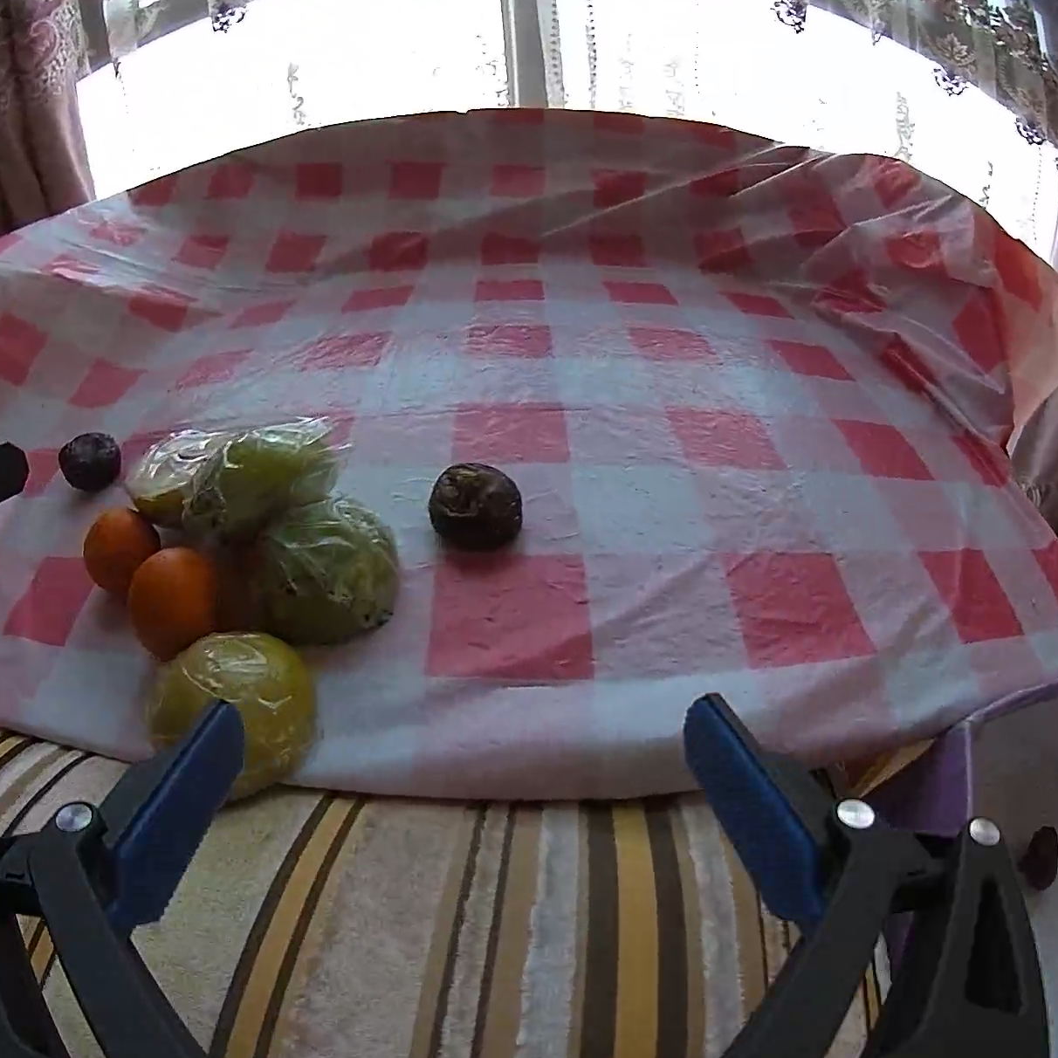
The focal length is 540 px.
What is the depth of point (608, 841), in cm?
13.4
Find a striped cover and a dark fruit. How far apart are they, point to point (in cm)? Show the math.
Striped cover: at (469, 939), depth ~ 10.5 cm
Dark fruit: at (475, 507), depth ~ 20.4 cm
Difference across the image ~ 11.0 cm
Depth difference = 20.4 - 10.5 = 9.9 cm
Total distance = sqrt(difference across the image**2 + depth difference**2) = sqrt(11.0**2 + 9.9**2) = 14.8 cm
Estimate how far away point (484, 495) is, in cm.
20.6
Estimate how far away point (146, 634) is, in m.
0.168
